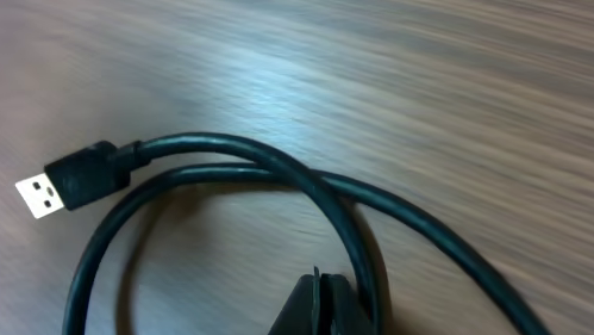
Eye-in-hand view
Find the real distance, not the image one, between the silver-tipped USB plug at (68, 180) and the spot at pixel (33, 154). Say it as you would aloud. Three centimetres
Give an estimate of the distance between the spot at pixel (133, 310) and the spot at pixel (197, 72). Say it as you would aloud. Eight centimetres
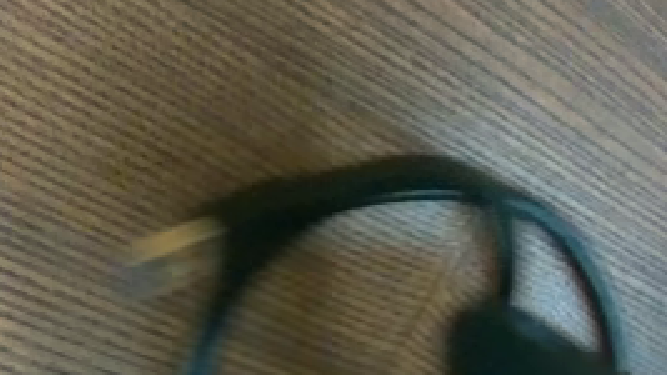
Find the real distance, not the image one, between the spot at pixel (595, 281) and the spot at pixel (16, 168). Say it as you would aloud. Fifteen centimetres
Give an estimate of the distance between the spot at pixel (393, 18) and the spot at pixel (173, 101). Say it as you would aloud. Five centimetres
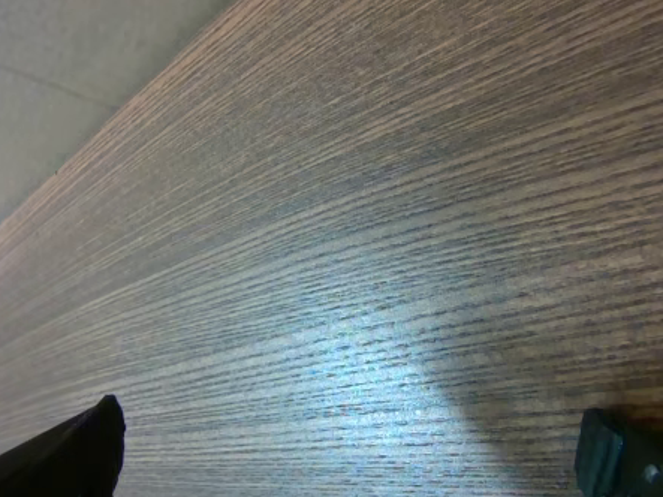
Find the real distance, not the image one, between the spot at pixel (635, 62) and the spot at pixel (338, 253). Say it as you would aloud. Nine centimetres
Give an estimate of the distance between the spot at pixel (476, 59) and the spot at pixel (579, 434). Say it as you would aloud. Nine centimetres
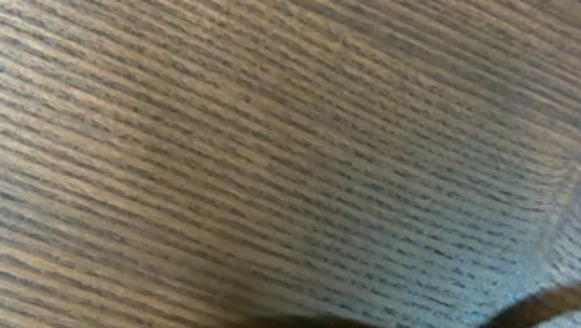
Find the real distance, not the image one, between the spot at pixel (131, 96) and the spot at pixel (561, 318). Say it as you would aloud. Nine centimetres
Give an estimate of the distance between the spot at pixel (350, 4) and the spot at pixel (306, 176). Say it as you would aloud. Three centimetres
